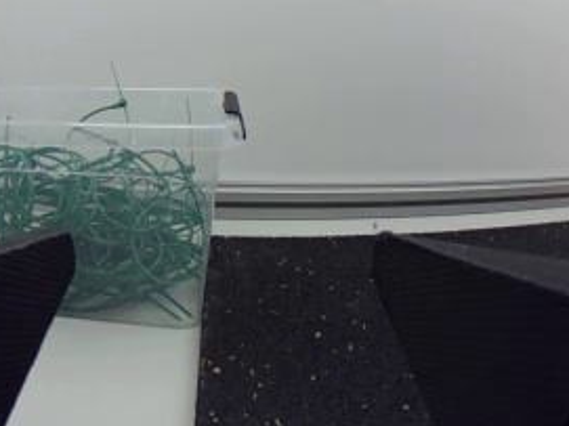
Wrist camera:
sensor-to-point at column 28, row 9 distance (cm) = 51.7
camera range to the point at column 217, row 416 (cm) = 28.2
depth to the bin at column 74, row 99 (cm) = 44.5
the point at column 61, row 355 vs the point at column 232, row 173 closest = point at column 61, row 355
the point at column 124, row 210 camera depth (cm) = 33.0
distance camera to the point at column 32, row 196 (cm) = 31.9
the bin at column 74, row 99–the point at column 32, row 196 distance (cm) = 16.7
